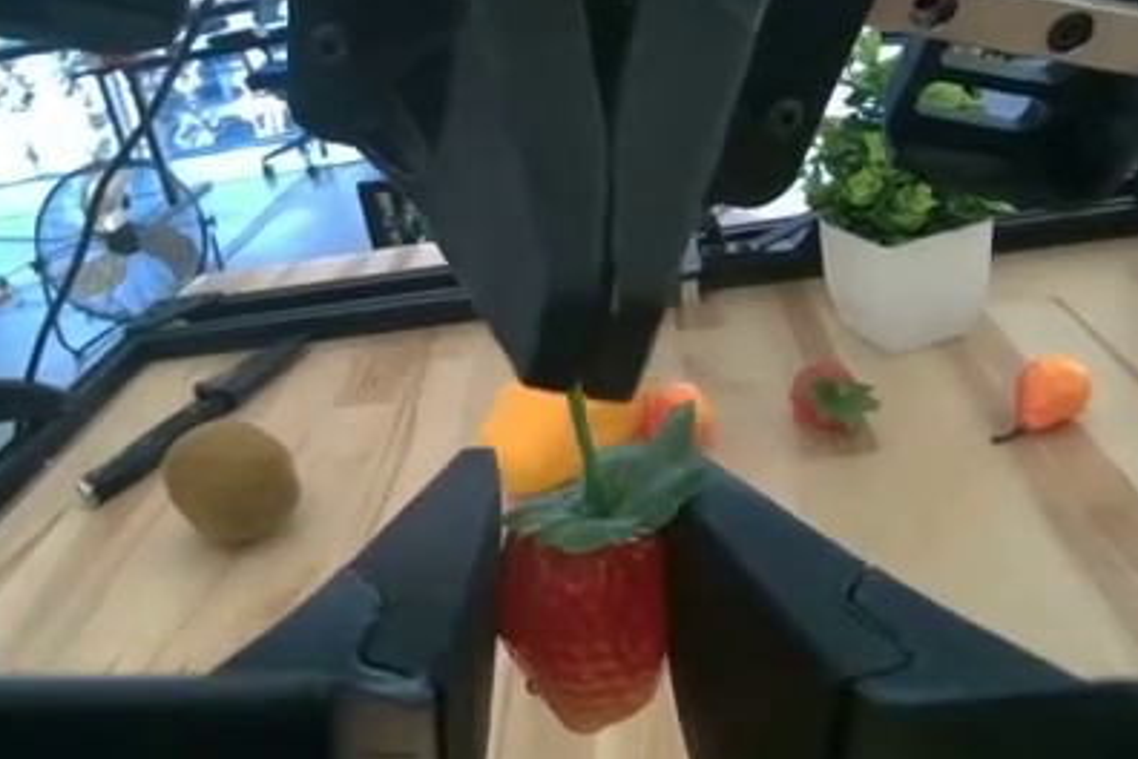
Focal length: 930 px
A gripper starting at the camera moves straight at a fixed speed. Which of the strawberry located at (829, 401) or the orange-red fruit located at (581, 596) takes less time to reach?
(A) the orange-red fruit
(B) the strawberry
A
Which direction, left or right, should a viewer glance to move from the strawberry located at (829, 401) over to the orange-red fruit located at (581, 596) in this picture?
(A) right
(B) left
B
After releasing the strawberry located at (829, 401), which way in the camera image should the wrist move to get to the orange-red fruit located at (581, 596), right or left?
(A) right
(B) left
B
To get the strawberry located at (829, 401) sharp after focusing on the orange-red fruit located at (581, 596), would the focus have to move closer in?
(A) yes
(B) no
B
